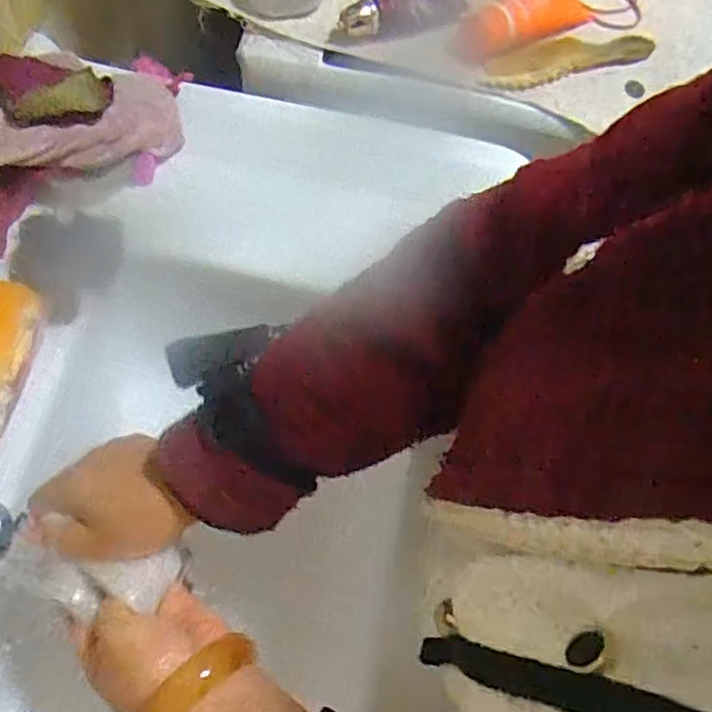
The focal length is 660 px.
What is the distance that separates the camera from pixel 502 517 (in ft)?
0.742

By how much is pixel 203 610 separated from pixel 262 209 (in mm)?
331

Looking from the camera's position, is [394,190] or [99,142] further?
[394,190]

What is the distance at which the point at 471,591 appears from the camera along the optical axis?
0.828ft

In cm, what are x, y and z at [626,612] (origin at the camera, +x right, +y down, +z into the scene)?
(7.3, 6.9, 18.9)

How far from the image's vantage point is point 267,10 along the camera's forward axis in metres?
0.573

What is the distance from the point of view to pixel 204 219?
0.561m

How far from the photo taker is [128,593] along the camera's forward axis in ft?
1.280

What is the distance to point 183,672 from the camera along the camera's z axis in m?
0.348

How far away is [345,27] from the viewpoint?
22.26 inches

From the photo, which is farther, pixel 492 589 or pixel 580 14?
pixel 580 14

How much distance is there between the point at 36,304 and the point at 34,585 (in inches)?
7.79

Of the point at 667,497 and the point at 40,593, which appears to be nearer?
the point at 667,497

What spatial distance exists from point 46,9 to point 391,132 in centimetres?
33.7

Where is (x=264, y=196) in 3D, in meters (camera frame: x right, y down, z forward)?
(-0.082, -0.142, 0.570)

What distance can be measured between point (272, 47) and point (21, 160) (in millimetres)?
241

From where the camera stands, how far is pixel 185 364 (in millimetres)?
416

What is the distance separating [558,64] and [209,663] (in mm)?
557

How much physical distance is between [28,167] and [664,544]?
518mm

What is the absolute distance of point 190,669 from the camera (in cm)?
34.8

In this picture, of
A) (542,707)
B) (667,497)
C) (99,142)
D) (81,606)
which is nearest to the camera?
(542,707)

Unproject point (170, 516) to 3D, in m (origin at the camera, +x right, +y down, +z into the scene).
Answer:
(-0.117, 0.101, 0.416)

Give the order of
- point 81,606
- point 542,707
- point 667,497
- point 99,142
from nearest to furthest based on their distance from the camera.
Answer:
point 542,707, point 667,497, point 81,606, point 99,142
